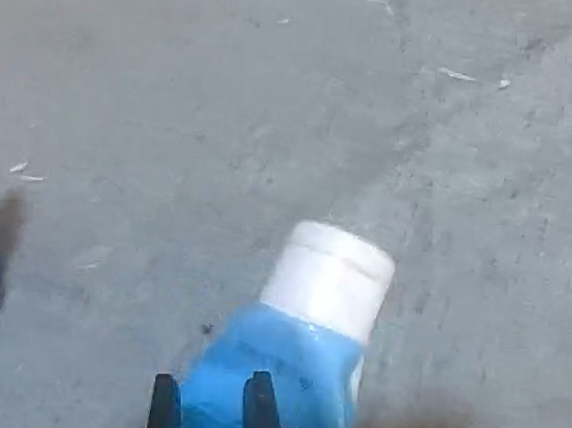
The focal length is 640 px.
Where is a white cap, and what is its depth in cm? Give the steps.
Pixel: (327, 277)
Endpoints: (279, 257), (382, 300)
Size in pixels = sqrt((382 - 279)^2 + (300 - 257)^2) = 112 px
Actual size ≈ 2.6 cm
Distance from the camera = focal length * actual size / size in pixels = 640 * 2.6 / 112 = 14.9 cm
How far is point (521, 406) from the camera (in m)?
0.13
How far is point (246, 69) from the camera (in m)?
0.23
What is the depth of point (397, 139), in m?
0.19
